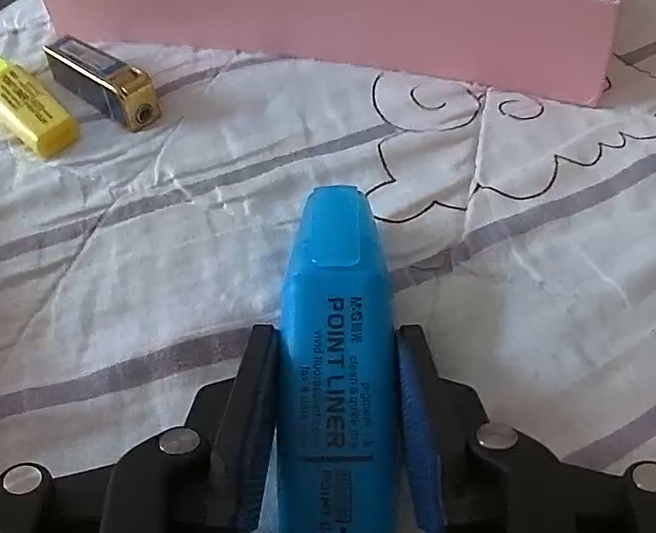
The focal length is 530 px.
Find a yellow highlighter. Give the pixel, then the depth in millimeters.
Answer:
(25, 104), 187 millimeters

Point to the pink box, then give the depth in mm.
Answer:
[327,2], 183 mm

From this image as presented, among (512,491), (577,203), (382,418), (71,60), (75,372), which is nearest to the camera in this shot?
(512,491)

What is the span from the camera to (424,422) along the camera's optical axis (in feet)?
0.274

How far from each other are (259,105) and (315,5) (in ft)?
0.151

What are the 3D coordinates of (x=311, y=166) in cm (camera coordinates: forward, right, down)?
(16.5, -0.5, -3.2)

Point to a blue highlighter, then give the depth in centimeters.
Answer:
[338, 394], 9.9 centimeters

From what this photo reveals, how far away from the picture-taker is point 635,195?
5.69 inches

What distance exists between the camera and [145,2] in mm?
211

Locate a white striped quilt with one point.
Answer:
(598,241)

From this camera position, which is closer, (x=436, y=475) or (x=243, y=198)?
(x=436, y=475)

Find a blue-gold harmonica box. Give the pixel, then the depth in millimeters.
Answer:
(105,82), 179 millimeters

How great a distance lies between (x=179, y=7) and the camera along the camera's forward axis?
20.7 centimetres

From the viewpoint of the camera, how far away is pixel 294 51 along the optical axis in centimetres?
20.6

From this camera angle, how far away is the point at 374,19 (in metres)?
0.182

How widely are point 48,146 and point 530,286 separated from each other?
0.175 meters

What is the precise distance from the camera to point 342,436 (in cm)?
9.6

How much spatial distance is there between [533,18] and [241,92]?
113 millimetres

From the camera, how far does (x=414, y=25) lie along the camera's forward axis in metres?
0.178

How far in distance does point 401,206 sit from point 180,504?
0.106 metres

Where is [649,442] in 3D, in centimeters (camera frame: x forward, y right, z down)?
(9.9, 7.3, 4.2)

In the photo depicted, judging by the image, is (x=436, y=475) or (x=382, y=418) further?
(x=382, y=418)
